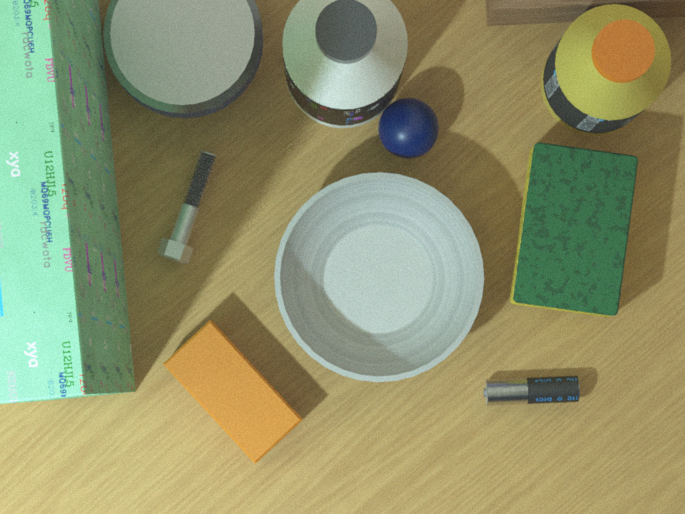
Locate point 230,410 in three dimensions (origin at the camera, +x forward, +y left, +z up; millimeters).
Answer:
(1365, 59, -82)

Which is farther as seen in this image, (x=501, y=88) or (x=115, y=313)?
(x=501, y=88)

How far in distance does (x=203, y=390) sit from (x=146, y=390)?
0.042m

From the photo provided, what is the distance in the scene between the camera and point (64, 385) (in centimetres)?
109.3

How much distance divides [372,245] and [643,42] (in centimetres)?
21.1

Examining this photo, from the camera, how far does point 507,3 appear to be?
4.404 ft

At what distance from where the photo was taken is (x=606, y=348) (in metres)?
1.396

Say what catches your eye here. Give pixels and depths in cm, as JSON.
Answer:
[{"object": "battery", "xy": [531, 390], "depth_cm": 138.0}, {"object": "bottle", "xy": [344, 58], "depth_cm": 123.7}]

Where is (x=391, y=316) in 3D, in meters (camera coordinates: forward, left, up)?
(1.391, -0.027, -0.032)

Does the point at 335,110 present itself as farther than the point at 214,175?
No

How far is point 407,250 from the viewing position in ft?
4.571

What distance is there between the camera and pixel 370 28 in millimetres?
1238

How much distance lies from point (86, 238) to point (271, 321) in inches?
9.39

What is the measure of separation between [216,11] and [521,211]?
198 millimetres

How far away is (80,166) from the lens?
3.862 feet

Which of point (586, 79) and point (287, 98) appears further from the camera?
point (287, 98)

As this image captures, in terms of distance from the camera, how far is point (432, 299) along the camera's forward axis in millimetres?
1390

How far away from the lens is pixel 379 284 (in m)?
1.392
